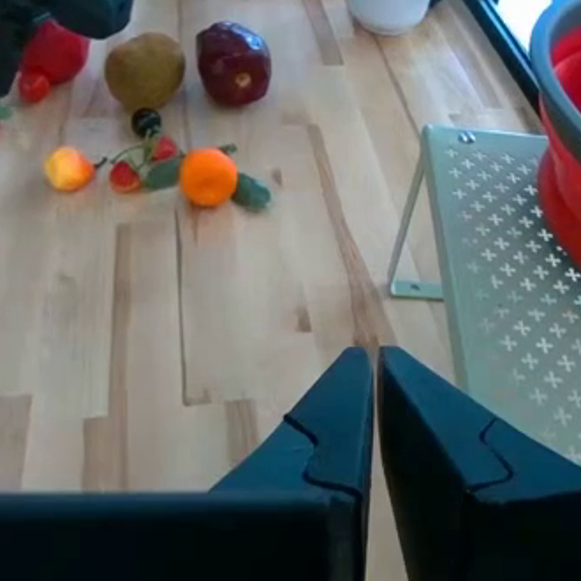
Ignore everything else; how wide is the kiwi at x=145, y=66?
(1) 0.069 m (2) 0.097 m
(1) 0.069 m
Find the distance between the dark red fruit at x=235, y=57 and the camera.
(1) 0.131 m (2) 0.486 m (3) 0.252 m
(2) 0.486 m
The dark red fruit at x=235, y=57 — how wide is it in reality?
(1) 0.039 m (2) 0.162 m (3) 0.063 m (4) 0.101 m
(3) 0.063 m
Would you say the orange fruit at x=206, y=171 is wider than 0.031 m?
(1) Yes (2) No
(1) Yes
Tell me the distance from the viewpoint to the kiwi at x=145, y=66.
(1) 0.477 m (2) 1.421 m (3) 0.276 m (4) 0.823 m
(1) 0.477 m
